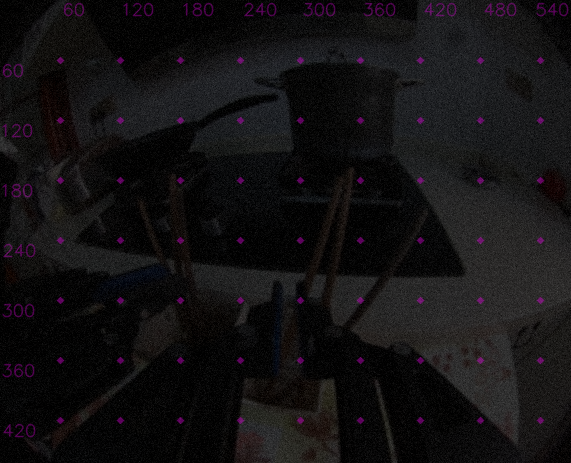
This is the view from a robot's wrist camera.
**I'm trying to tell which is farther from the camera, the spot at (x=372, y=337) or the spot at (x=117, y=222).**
The spot at (x=117, y=222).

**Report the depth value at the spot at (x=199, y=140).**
71.2cm.

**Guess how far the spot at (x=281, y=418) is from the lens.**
19.0cm.

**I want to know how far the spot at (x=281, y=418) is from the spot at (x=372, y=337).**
14.6cm.

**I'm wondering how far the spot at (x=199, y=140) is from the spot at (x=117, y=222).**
45.6cm.

